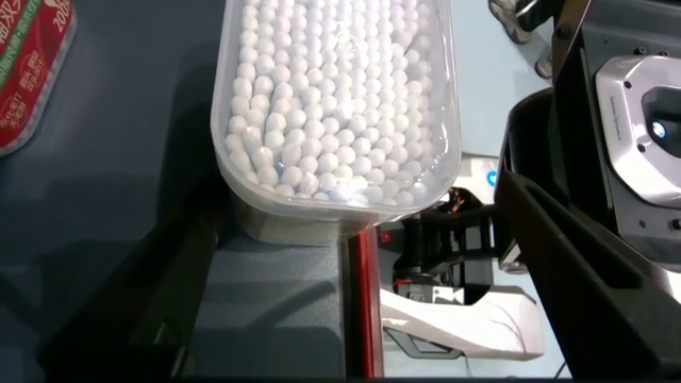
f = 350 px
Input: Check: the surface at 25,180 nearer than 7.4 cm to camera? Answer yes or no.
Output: No
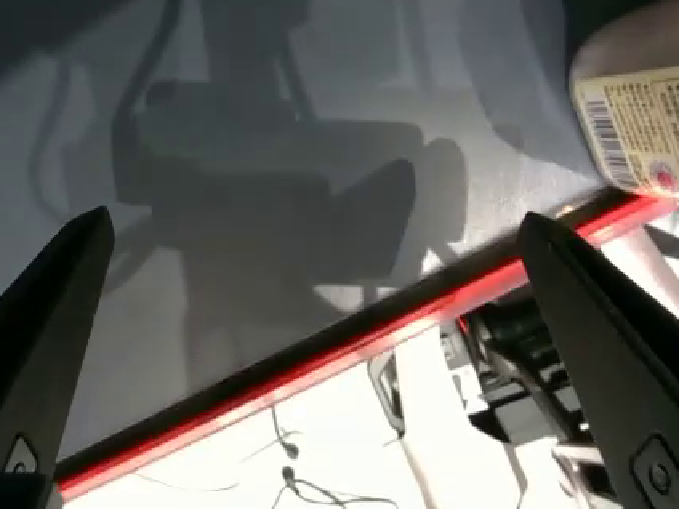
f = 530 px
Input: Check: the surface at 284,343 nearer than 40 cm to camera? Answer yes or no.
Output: Yes
